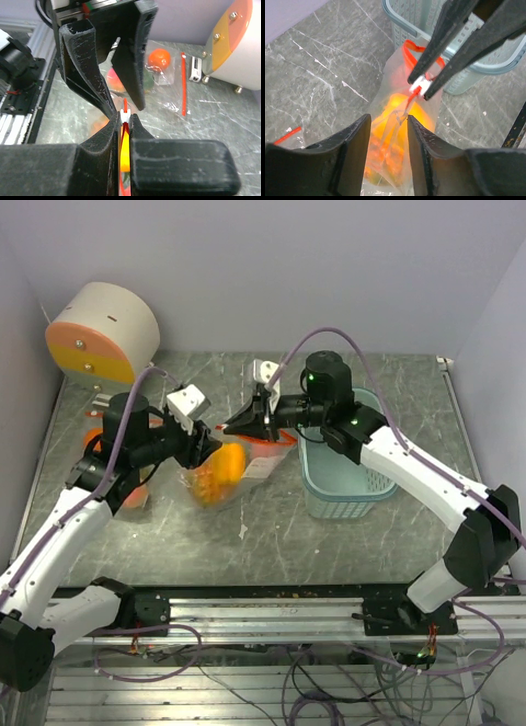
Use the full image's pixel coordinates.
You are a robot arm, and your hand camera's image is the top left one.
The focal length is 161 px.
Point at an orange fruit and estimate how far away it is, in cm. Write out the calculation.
Position in the image: (160, 59)
Endpoints: (149, 54), (170, 62)
Apparent size = √((170 - 149)² + (62 - 54)²) = 22 px
Actual size ≈ 7.4 cm
Depth = focal length × actual size / apparent size = 161 × 7.4 / 22 = 54.2 cm
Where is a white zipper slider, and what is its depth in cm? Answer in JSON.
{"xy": [125, 116], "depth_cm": 13.5}
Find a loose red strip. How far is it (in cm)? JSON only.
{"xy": [183, 81], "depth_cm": 52.5}
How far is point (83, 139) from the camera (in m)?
0.424
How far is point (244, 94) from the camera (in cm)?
58.0
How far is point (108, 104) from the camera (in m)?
0.165
